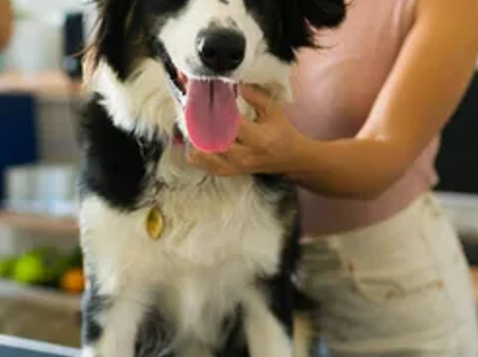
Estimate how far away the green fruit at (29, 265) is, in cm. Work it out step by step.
Opposite edges: (13, 268), (47, 268)
Real size ≈ 11.6 cm
Size in pixels = 47 − 13 = 34 px
Focal length ≈ 1020 px
Distance from the camera = focal length × real size / size in pixels = 1020 × 11.6 / 34 = 348.0 cm
